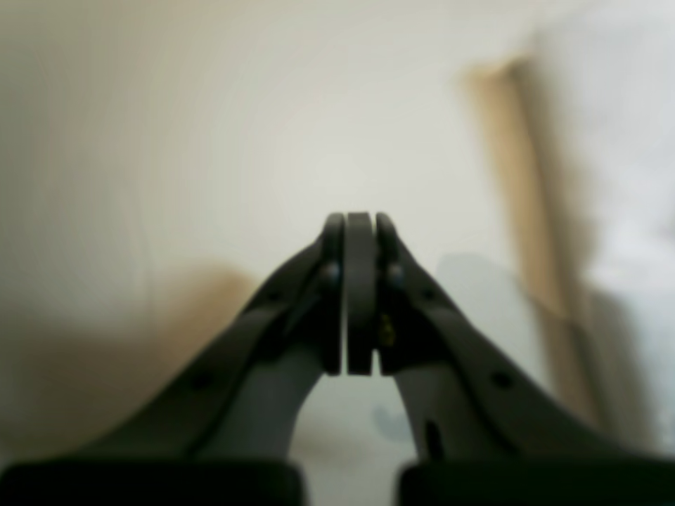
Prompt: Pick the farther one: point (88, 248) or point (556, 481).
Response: point (88, 248)

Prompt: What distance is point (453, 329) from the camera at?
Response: roughly 74 mm

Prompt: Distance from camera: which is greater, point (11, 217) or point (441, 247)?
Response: point (11, 217)

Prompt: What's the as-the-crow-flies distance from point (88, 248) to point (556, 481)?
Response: roughly 293 mm

